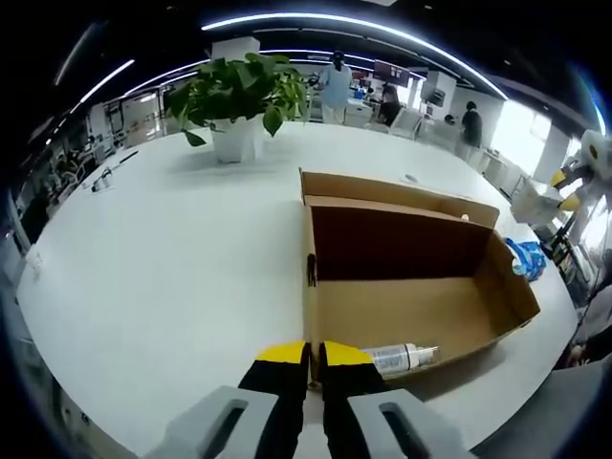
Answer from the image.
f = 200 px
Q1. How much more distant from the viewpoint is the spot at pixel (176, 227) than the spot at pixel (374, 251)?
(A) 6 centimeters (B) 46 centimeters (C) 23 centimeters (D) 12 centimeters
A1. A

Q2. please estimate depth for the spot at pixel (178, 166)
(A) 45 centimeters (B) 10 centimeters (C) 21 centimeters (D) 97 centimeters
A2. A

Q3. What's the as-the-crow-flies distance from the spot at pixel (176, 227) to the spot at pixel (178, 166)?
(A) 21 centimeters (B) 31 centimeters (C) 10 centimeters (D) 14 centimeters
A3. B

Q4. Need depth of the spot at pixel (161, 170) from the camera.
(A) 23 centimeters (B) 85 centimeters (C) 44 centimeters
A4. C

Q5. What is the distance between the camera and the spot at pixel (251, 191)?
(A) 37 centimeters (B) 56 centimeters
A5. A

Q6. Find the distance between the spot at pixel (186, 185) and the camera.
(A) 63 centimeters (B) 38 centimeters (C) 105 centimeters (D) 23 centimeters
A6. B

